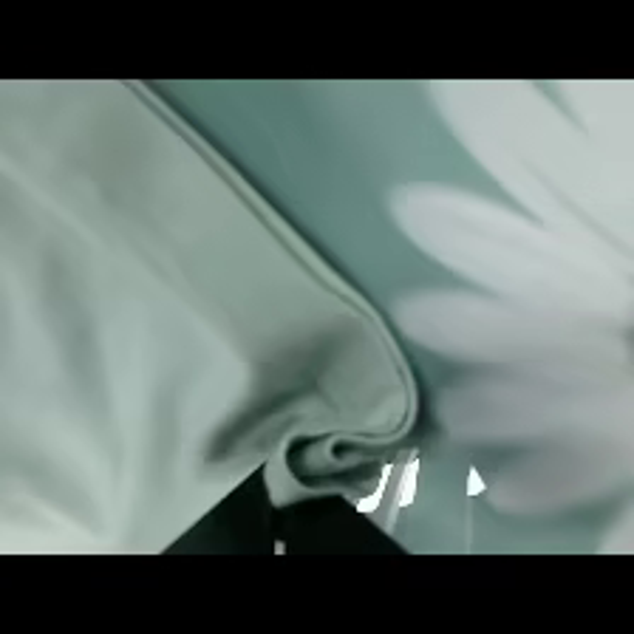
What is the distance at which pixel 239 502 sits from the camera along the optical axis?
0.158 metres

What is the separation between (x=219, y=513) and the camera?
5.92 inches

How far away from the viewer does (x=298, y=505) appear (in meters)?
0.163

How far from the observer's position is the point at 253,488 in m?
0.168
